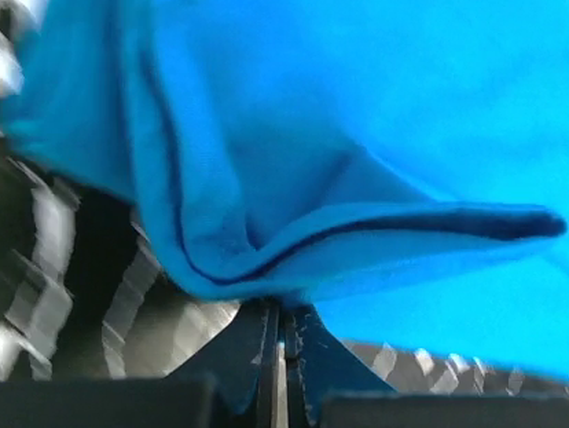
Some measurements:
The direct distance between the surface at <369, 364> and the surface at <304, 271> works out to 7.8 cm.
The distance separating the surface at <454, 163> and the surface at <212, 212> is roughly 9.1 cm.
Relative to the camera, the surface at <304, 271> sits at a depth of 13.1 cm.
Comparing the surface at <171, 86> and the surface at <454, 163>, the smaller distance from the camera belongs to the surface at <171, 86>.
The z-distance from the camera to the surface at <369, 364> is 19.3 cm.
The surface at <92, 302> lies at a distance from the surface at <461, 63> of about 14.0 cm.
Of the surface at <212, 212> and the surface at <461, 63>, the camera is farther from the surface at <461, 63>.
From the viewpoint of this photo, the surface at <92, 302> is 13.8 cm away.
